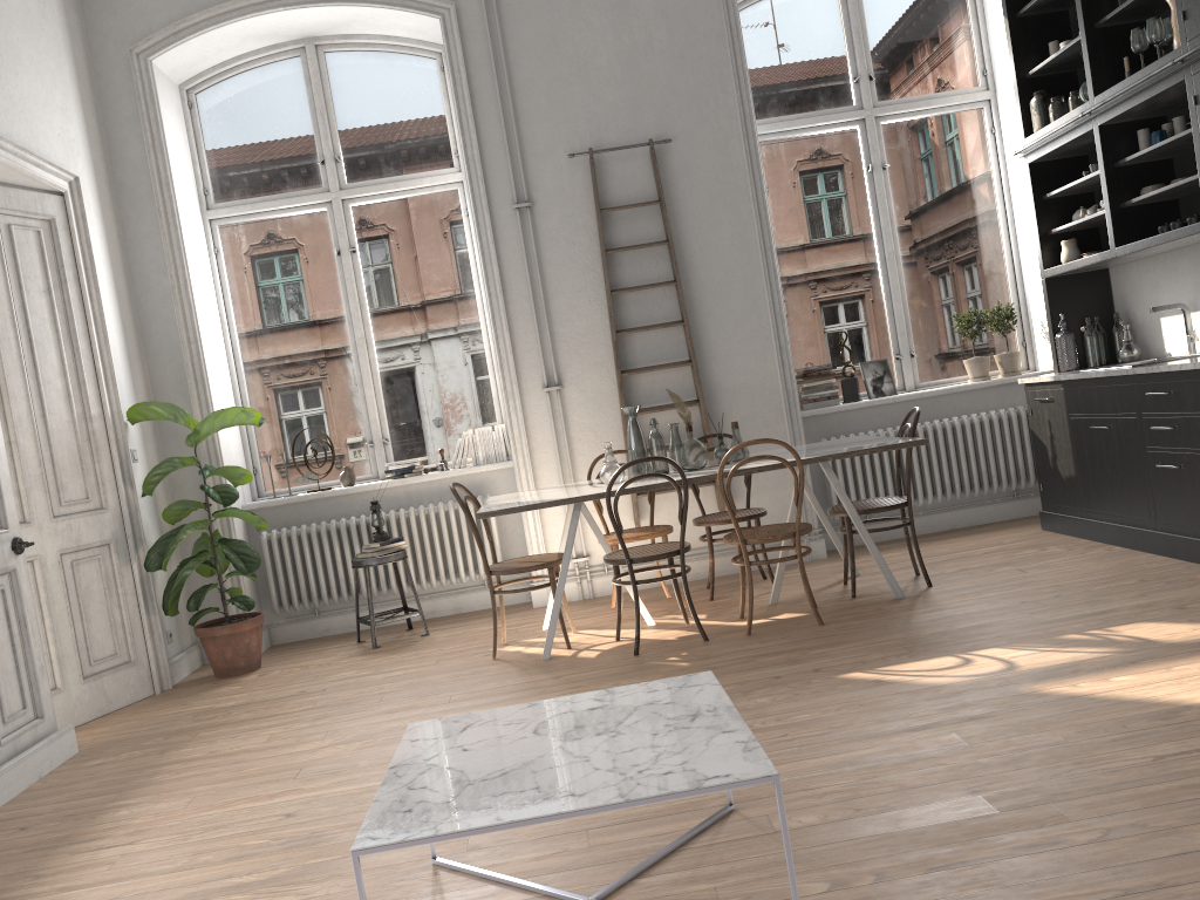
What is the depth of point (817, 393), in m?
7.01
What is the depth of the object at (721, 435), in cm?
554.1
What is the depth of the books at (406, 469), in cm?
688.7
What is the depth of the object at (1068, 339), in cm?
626.7
